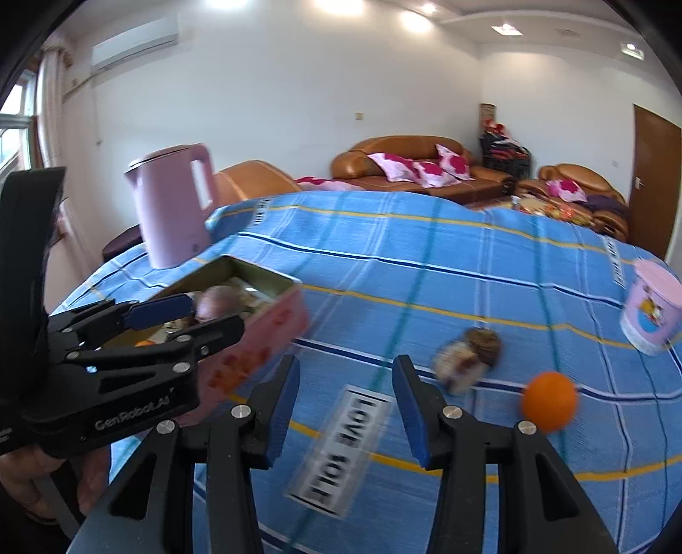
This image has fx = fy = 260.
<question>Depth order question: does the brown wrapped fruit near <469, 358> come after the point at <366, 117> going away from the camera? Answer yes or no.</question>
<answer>No.</answer>
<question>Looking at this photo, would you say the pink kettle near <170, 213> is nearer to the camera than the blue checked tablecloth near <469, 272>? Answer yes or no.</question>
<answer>No.</answer>
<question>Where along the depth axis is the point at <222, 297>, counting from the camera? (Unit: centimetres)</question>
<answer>Roughly 23.1 cm from the viewpoint.</answer>
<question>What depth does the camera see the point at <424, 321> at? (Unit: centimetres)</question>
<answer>I'd estimate 24.1 cm.</answer>
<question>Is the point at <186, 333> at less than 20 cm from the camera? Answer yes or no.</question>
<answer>Yes.</answer>
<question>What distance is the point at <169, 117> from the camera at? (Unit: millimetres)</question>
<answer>I'd estimate 1400 mm.</answer>
